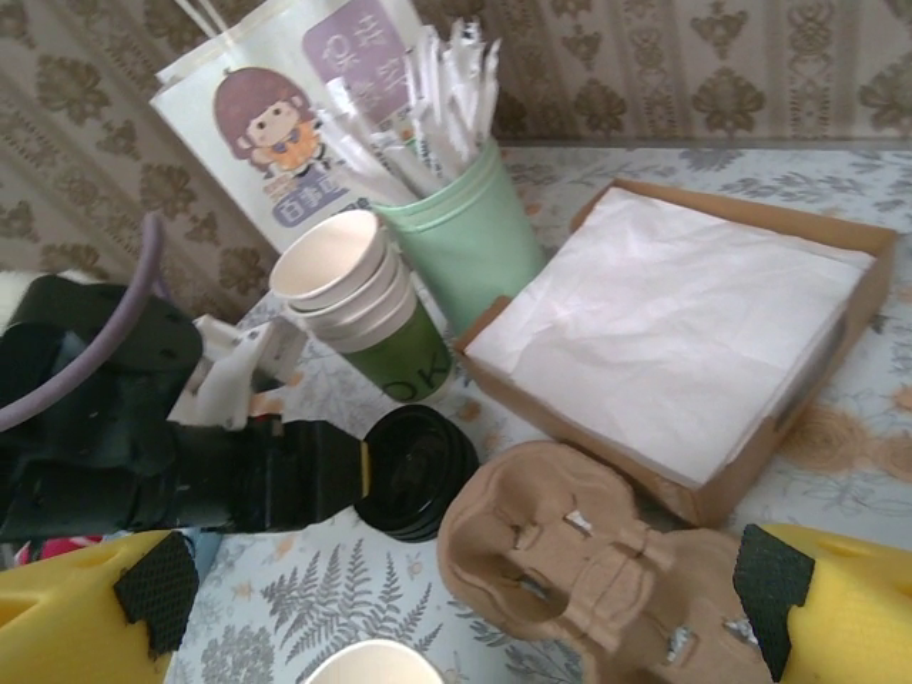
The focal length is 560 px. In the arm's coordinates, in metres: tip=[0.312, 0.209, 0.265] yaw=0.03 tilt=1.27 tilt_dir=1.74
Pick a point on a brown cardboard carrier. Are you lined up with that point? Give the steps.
Brown cardboard carrier: pixel (599, 570)
Spot straight below the gripper: below the picture
Error right in the picture ≈ -0.015 m
Error up in the picture ≈ 0.079 m
Picture right, in the arm's axes = (cos(yaw), sin(yaw)) = (cos(0.03), sin(0.03)) = (1.000, 0.030)
Picture up, in the arm's axes = (-sin(yaw), cos(yaw)) = (-0.030, 1.000)
Move = error right × picture right + error up × picture up = -0.015 × (1.000, 0.030) + 0.079 × (-0.030, 1.000) = (-0.017, 0.079) m
Goal = tip + move = (0.312, 0.209) + (-0.017, 0.079) = (0.295, 0.288) m
Distance to move = √((-0.017)² + 0.079²) = 0.081 m
Lined up (within 0.02 m)? 0.081 ≥ 0.02, so no
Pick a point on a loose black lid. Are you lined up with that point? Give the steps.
Loose black lid: pixel (421, 470)
Spot straight below the gripper: below the picture
Error right in the picture ≈ -0.126 m
Error up in the picture ≈ 0.177 m
Picture right, in the arm's axes = (cos(yaw), sin(yaw)) = (cos(0.03), sin(0.03)) = (1.000, 0.030)
Picture up, in the arm's axes = (-sin(yaw), cos(yaw)) = (-0.030, 1.000)
Move = error right × picture right + error up × picture up = -0.126 × (1.000, 0.030) + 0.177 × (-0.030, 1.000) = (-0.131, 0.173) m
Goal = tip + move = (0.312, 0.209) + (-0.131, 0.173) = (0.181, 0.382) m
Distance to move = √((-0.131)² + 0.173²) = 0.217 m
Lined up (within 0.02 m)? 0.217 ≥ 0.02, so no
